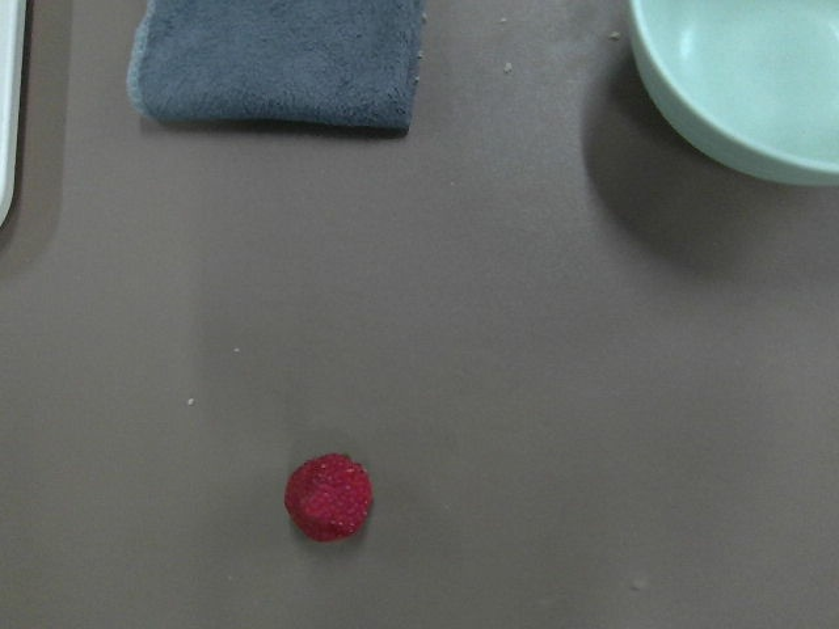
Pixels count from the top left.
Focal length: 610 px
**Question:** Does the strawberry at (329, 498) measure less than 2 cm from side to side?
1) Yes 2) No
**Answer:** 2

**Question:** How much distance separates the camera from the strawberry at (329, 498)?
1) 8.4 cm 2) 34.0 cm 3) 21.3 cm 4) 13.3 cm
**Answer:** 3

